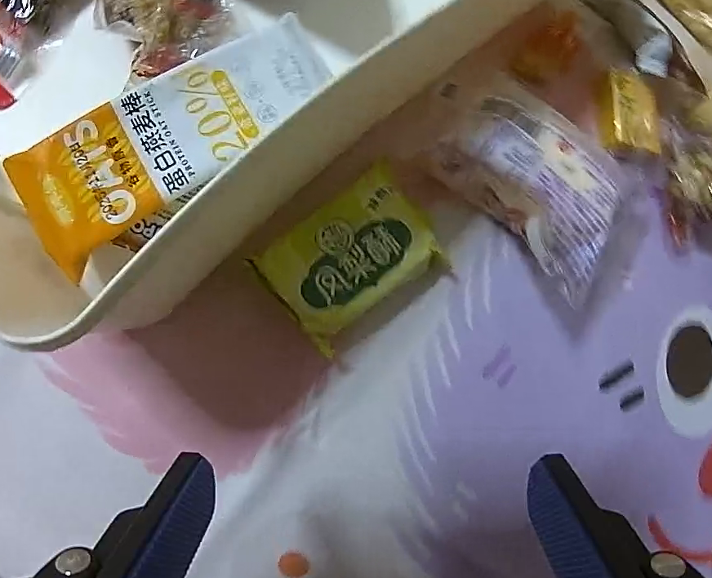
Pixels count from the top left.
Looking at the spot at x=338, y=420 and the spot at x=18, y=260, what sits nearer the lens is the spot at x=18, y=260.
The picture puts the spot at x=633, y=221 at a depth of 21.8 cm.
The distance between the lens and the spot at x=492, y=67 is 21.4 cm.
Measured from the camera, the spot at x=37, y=567 is 16.2 cm away.
The spot at x=146, y=318 is at a depth of 16.1 cm.
The estimated depth of the spot at x=100, y=5 from the camera is 17.0 cm.
